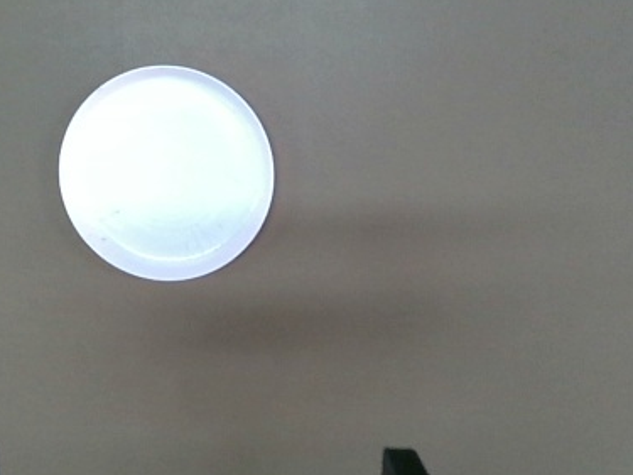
Looking at this photo, what's the depth of the white plate at <167, 173>?

55.6 centimeters

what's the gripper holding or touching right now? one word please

nothing

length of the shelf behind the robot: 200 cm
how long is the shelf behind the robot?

the shelf behind the robot is 200 cm long.

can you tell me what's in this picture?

a round white plate sits on a plain brownish-grey surface, with a small black piece poking in at the bottom edge.

Distance between point <70, 227> and the white plate at <167, 173> please

10.4 centimeters

